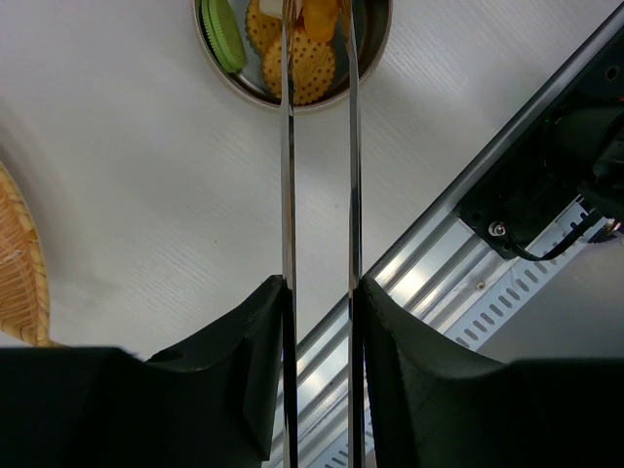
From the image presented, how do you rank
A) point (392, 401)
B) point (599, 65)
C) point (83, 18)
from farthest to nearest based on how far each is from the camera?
1. point (599, 65)
2. point (83, 18)
3. point (392, 401)

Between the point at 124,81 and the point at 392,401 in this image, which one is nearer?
the point at 392,401

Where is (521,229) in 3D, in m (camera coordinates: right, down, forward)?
(0.168, -0.004, 0.310)

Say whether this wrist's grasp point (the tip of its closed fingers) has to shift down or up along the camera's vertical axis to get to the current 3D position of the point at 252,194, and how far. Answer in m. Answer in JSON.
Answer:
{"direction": "up", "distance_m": 0.050}

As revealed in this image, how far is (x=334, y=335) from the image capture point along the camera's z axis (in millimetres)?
340

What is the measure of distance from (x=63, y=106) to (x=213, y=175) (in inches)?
4.32

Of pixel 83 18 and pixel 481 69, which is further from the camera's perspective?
pixel 481 69

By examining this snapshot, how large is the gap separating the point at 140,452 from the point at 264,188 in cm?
26.2

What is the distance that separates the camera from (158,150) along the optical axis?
27.7 cm

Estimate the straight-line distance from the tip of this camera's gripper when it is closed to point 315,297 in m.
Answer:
0.18

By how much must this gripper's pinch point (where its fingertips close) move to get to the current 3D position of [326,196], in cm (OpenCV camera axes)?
(0.6, -4.9, 15.0)

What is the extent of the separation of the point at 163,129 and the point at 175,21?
0.07m

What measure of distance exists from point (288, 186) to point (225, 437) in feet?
0.78

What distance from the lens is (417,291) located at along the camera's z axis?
0.33 metres

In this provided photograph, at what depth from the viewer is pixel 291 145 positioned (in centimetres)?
28.0

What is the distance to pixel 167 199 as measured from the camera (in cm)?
28.9

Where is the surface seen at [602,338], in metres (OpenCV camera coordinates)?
(0.284, 0.104, 0.375)

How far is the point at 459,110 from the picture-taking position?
288 millimetres

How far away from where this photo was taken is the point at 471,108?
0.29m

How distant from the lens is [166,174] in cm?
28.2

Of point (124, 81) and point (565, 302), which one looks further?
point (565, 302)

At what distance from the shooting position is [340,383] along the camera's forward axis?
357 mm

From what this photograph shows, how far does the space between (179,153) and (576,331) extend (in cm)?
39.7

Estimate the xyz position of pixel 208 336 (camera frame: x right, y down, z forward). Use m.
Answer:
(-0.025, 0.023, 0.087)

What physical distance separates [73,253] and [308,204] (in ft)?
0.62

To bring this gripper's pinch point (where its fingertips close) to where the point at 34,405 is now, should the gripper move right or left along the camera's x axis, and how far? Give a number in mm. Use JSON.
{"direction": "left", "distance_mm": 25}

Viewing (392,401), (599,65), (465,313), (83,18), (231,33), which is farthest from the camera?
(465,313)
